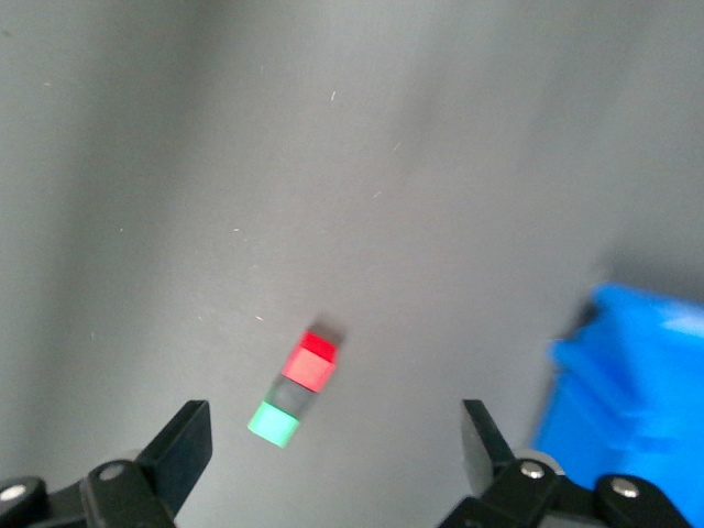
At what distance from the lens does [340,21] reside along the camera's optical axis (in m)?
0.351

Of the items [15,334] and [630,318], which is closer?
[630,318]

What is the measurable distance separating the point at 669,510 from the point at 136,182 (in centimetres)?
41.3

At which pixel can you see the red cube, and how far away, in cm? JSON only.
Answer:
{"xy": [314, 362], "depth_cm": 39.1}

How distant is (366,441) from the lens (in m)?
0.442

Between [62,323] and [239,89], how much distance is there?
0.931 feet

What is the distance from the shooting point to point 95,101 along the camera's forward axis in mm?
365

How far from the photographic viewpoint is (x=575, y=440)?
35.1 cm

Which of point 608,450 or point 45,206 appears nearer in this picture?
point 608,450

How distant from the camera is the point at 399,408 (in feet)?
1.424

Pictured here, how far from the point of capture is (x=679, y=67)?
1.182ft

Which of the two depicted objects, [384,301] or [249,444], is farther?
[249,444]

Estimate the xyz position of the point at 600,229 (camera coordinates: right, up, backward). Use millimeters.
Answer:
(227, 34, -392)

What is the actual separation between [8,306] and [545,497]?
491mm

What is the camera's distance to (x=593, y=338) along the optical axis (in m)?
0.367

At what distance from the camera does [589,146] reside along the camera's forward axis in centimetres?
37.5

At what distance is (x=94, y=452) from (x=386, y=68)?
1.578 ft

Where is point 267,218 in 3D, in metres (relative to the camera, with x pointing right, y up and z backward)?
(-0.079, 0.043, -0.389)
